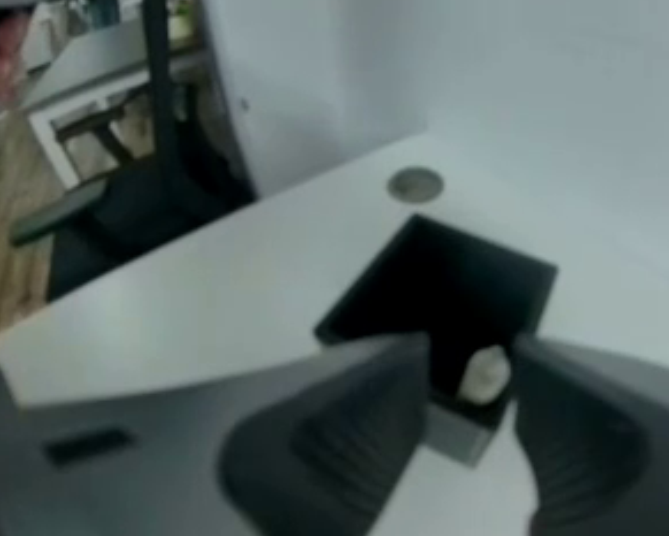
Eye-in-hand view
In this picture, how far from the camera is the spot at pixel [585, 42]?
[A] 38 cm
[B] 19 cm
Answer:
[B] 19 cm
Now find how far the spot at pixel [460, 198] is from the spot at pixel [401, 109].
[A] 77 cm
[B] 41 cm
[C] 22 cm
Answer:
[C] 22 cm
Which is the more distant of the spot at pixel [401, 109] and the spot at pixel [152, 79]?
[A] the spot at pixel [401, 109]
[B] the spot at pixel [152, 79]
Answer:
[B] the spot at pixel [152, 79]
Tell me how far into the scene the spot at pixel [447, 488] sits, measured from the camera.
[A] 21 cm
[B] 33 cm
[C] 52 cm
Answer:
[A] 21 cm
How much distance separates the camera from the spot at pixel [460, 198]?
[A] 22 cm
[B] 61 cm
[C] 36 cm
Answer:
[C] 36 cm
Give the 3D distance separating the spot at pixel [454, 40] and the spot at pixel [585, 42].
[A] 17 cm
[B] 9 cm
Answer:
[A] 17 cm
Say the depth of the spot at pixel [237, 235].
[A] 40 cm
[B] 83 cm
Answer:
[A] 40 cm
